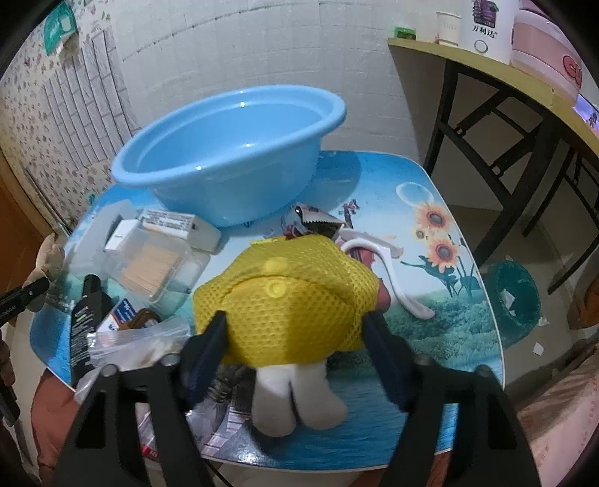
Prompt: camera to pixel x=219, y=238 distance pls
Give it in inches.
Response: 8.1 inches.

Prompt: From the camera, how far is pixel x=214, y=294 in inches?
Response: 4.4 inches.

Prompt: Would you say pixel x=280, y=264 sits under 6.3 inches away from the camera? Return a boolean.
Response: True

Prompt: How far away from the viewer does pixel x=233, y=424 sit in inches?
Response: 4.5 inches.

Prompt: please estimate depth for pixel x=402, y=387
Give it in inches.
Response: 2.4 inches.

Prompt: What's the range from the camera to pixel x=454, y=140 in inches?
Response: 17.8 inches.

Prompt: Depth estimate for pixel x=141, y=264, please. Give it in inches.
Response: 7.5 inches.

